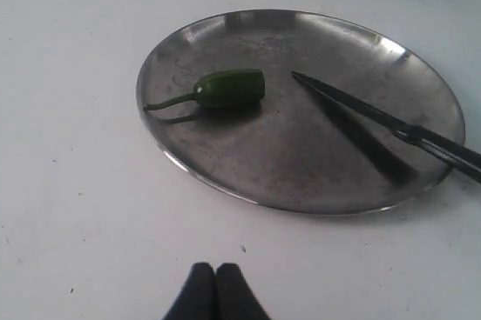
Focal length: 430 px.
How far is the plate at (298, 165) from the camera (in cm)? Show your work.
True size ~ 25.3 cm
Edge pixels: (136, 86), (464, 138)
Apparent size = sqrt((464 - 136)**2 + (138 - 86)**2) = 332 px
Depth = focal length * true size / apparent size = 430 * 25.3 / 332 = 32.8 cm
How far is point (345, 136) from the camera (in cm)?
32.5
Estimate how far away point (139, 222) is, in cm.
25.7
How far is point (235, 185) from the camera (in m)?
0.283
